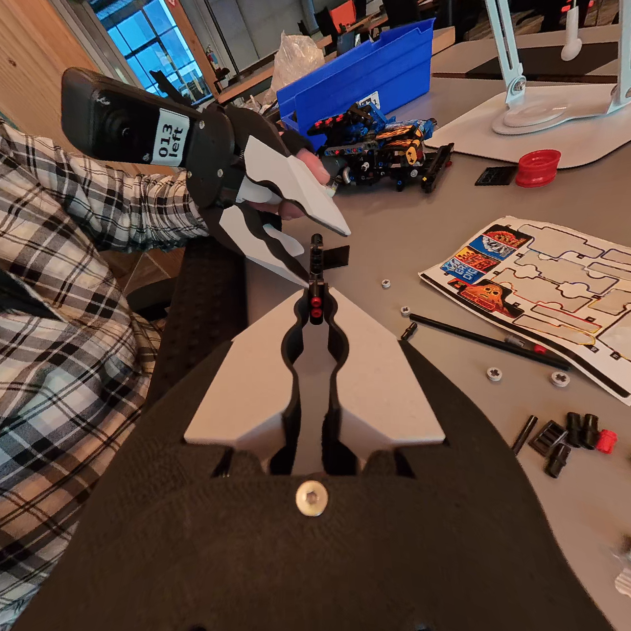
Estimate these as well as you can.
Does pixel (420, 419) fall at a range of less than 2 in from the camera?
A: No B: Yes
A
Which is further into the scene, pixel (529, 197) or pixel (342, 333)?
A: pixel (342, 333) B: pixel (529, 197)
B
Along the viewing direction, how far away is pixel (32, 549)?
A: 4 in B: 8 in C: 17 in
B
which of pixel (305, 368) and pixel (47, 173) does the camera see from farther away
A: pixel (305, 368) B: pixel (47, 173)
B
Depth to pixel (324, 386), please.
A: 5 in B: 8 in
B
